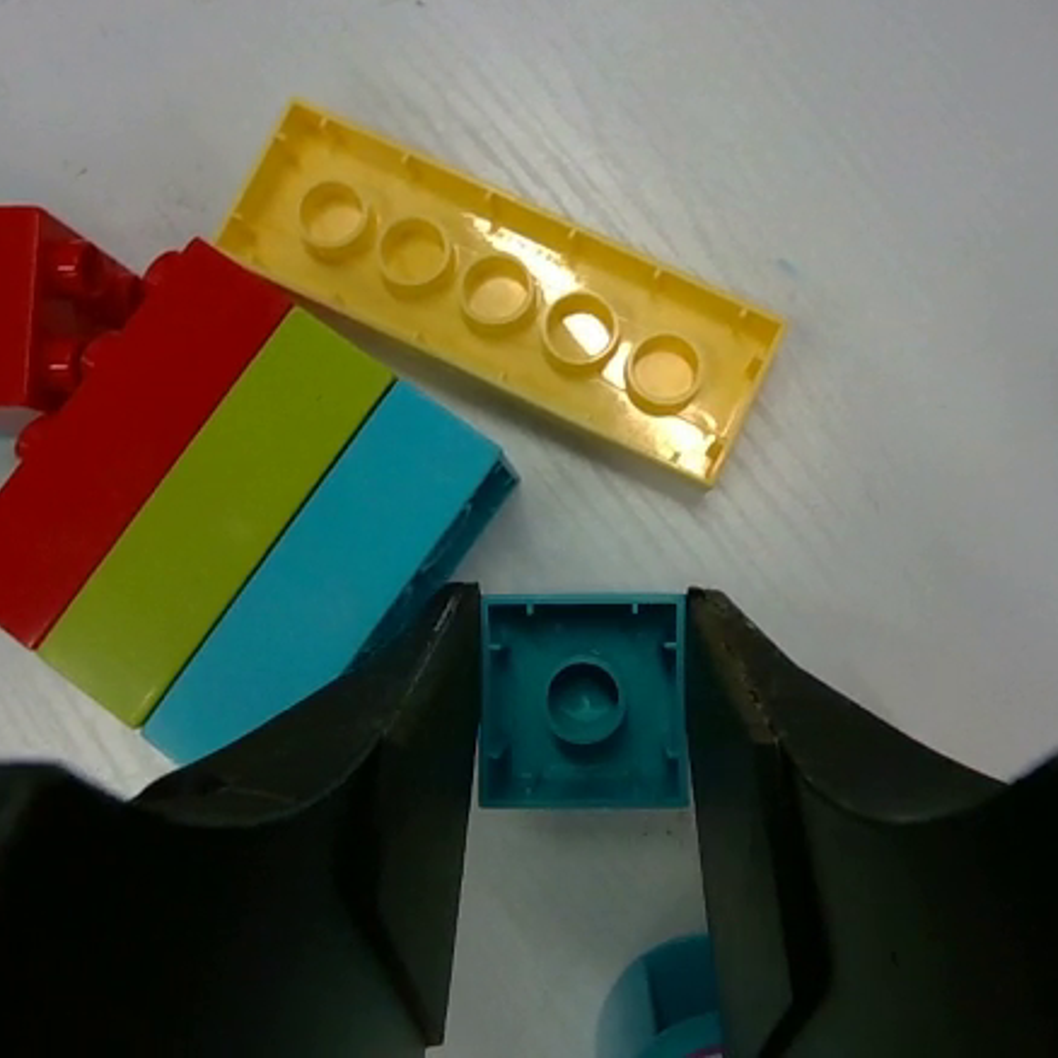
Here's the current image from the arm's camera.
Does the lime green lego at (291, 411) measure less than 30 mm from side to side? True or false? Answer: True
How long is it, the lime green lego at (291, 411) (mm)? Answer: Approx. 62 mm
Tell me the distance from the viewpoint to the lime green lego at (291, 411). (Unit: mm) Answer: Approx. 138 mm
